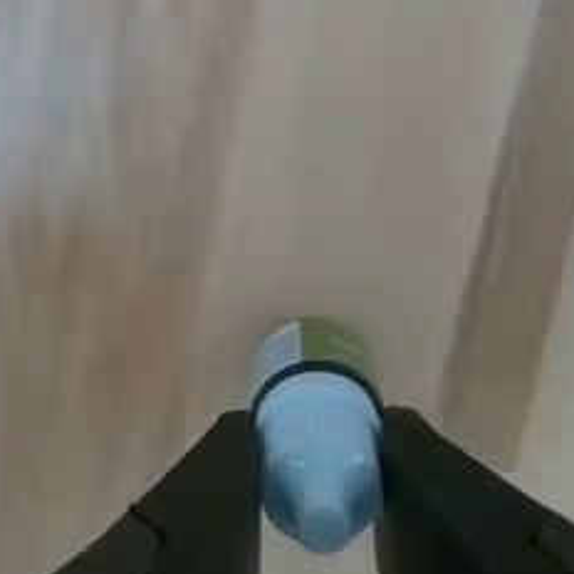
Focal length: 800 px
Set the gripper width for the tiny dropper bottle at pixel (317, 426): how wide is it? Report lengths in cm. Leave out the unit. 1.5
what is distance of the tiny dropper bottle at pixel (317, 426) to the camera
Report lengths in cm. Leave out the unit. 9.7
